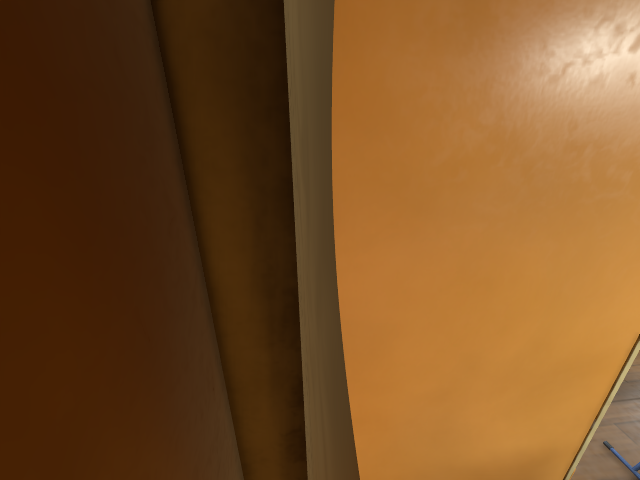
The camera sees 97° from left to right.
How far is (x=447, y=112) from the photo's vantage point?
34.9 cm

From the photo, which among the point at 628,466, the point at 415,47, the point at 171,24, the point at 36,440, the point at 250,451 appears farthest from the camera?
the point at 628,466

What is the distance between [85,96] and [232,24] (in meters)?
0.223

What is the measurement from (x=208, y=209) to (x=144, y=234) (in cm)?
15.1

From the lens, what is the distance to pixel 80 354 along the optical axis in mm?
203

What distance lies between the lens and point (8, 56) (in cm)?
16.1

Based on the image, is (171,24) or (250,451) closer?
(171,24)

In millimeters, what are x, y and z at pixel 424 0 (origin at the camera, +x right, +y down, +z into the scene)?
(112, -257, 302)

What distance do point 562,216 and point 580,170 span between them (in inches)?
2.67

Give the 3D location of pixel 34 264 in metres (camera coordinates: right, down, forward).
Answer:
(-0.173, 0.015, 0.171)

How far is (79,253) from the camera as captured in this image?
207mm

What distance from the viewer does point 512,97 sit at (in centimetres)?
35.0

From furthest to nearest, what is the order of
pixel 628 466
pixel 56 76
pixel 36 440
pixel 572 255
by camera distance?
pixel 628 466
pixel 572 255
pixel 56 76
pixel 36 440

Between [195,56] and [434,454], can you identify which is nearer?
[195,56]

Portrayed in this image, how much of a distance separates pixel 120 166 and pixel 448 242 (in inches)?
16.31

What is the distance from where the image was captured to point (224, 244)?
0.468m

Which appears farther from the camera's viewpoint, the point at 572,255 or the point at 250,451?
the point at 250,451

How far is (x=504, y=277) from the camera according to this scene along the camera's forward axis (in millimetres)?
454

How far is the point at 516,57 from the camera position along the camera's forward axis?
0.333 meters

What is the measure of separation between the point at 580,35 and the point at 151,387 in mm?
625

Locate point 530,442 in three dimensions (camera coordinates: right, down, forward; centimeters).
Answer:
(47.7, 45.9, 63.9)

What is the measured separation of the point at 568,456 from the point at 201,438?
0.846 metres

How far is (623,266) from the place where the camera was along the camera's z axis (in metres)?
0.472
